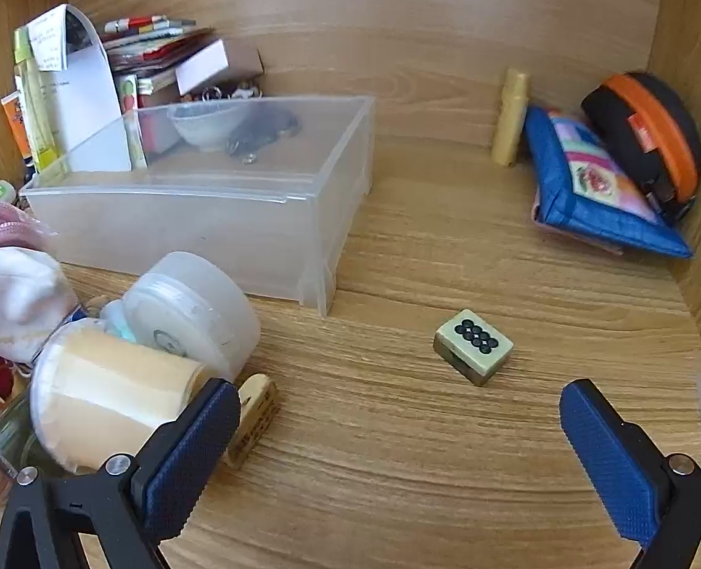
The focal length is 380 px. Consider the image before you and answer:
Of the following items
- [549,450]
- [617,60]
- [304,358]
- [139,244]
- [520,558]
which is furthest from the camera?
[617,60]

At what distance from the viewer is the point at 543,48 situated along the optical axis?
0.976 feet

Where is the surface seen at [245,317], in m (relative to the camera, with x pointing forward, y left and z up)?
(0.161, 0.046, -0.014)

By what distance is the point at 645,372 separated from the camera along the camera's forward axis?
172 millimetres

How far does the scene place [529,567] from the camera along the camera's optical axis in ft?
0.36

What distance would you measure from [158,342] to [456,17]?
0.38 m

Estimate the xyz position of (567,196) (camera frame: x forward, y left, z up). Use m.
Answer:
(0.214, -0.139, 0.058)

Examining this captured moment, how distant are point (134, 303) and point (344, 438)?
0.11 m

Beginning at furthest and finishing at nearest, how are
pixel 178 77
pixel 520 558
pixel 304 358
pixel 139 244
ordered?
1. pixel 178 77
2. pixel 139 244
3. pixel 304 358
4. pixel 520 558

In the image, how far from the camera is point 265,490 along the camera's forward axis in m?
0.14

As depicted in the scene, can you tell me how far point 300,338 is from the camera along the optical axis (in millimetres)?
206

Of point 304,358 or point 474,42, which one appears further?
point 474,42

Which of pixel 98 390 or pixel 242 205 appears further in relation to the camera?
pixel 242 205

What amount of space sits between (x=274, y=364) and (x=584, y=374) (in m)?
0.17

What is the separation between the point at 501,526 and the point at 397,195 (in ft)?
0.84

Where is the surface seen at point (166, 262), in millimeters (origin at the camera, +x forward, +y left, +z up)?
(157, 83, 10)

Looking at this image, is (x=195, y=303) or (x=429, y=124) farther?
(x=429, y=124)

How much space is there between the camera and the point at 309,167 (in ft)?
1.08

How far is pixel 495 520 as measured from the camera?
5.04 inches

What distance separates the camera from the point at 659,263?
243mm

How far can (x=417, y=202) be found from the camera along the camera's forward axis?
11.99 inches

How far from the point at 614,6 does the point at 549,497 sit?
1.401 ft

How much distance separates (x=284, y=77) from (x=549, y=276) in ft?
1.17
